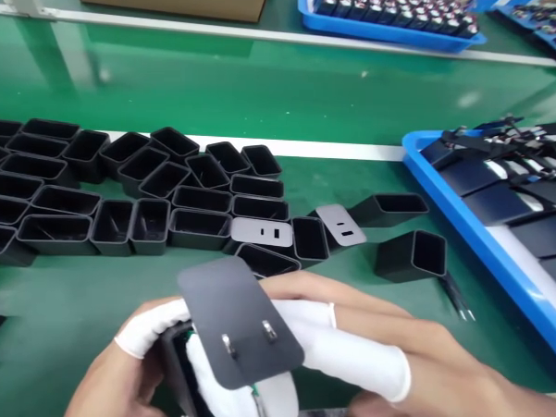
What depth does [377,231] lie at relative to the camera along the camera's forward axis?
0.39 metres

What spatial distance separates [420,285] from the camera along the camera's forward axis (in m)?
0.35

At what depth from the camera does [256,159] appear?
0.33 meters

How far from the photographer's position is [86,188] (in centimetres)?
28.6

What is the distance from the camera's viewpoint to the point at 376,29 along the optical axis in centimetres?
70.9

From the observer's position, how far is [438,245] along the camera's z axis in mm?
327

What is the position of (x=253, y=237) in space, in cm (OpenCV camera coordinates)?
(-2.3, 3.4, 26.2)

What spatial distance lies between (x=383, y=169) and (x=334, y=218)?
199 mm

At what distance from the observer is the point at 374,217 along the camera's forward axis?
0.39 meters

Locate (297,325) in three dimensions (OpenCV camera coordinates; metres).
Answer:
(0.006, 0.056, 0.111)

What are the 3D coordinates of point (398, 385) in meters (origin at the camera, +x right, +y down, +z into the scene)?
(0.035, 0.071, 0.101)

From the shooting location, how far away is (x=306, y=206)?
1.213ft

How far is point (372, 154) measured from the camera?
47.5 centimetres
